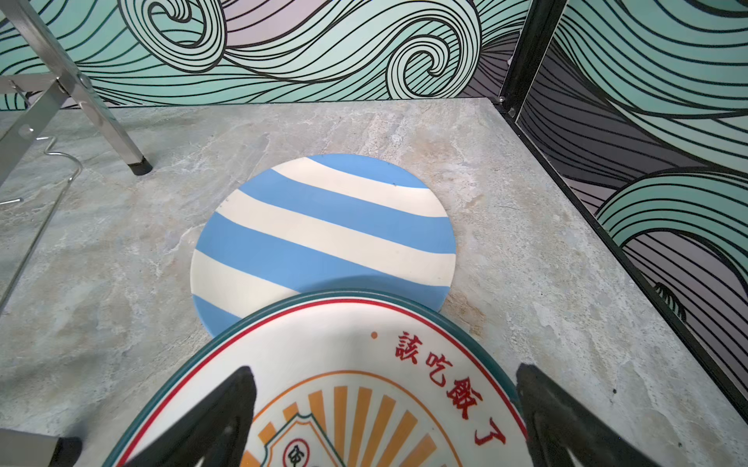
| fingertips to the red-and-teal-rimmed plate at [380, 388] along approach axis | 3cm |
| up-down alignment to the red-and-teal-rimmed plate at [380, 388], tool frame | 5cm down |
